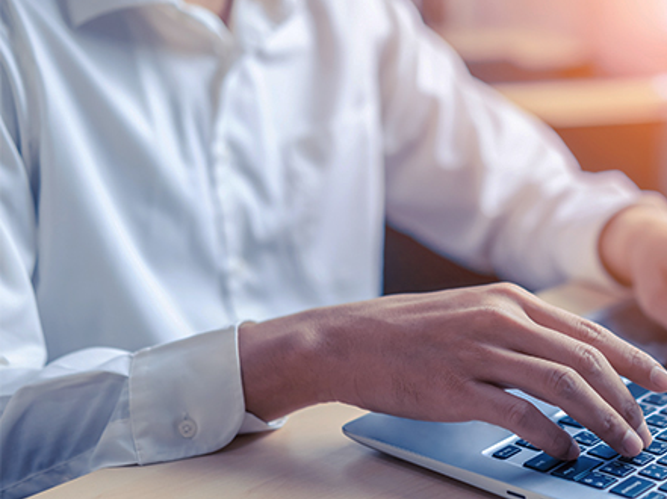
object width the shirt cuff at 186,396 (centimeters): 6.2
